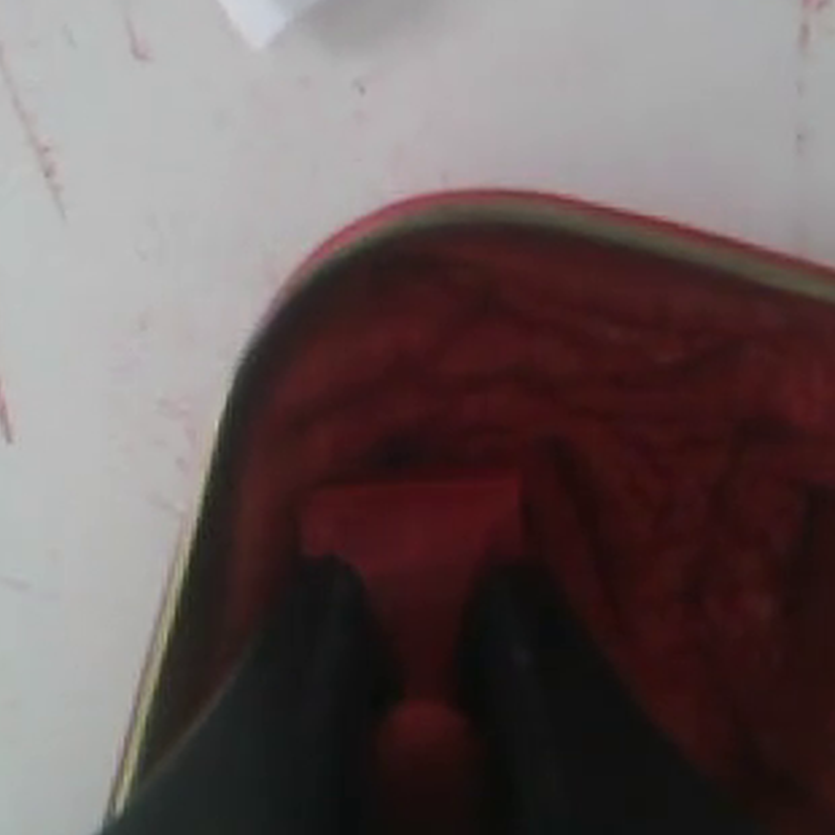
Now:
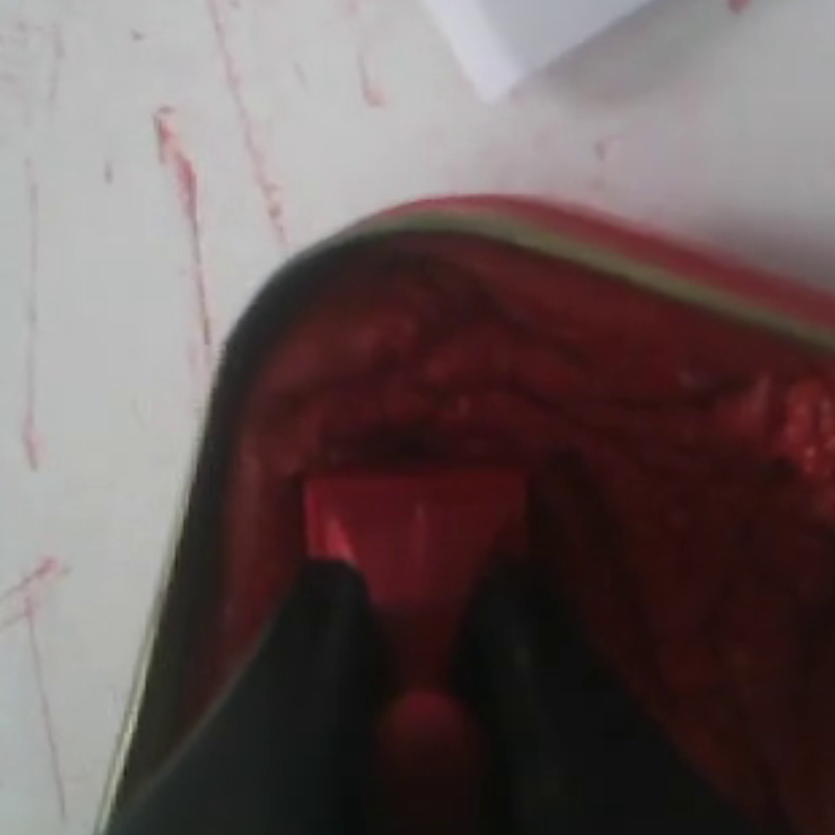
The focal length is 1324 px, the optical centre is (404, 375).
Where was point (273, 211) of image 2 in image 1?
[47, 171]
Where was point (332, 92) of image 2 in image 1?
[101, 53]
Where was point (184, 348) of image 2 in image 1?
out of view
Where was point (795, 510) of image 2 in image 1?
moved
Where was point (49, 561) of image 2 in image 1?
out of view
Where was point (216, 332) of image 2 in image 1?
out of view
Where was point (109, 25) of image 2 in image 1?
out of view
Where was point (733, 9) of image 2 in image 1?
out of view
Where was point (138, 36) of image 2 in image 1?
out of view
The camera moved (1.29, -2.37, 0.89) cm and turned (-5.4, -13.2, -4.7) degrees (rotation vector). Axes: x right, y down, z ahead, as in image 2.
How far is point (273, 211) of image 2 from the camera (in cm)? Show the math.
Match in image 1: (47, 171)
Lens distortion: small
Corrected for the turn = (47, 171) rotated by (5.4, 13.2, 4.7) degrees = (379, 34)
Disparity in y = 34 - 211 = -177 px
Pixels from centre = 34 - 375 = -341 px
Depth = (focal length * move down - pixels from centre * move ahead) / disparity = (1324 * (-2.37) - (-341) * 0.89) / (-177) = (-3137.88 - (-303.49)) / (-177) = -2834.39 / (-177) = 16.0 cm
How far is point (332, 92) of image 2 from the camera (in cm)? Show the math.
Match in image 1: (101, 53)
Lens distortion: small
Corrected for the turn = (101, 53) rotated by (5.4, 13.2, 4.7) degrees = (439, -85)
Disparity in y = -85 - 92 = -177 px
Pixels from centre = -85 - 375 = -460 px
Depth = (focal length * move down - pixels from centre * move ahead) / disparity = (1324 * (-2.37) - (-460) * 0.89) / (-177) = (-3137.88 - (-409.4)) / (-177) = -2728.48 / (-177) = 15.4 cm
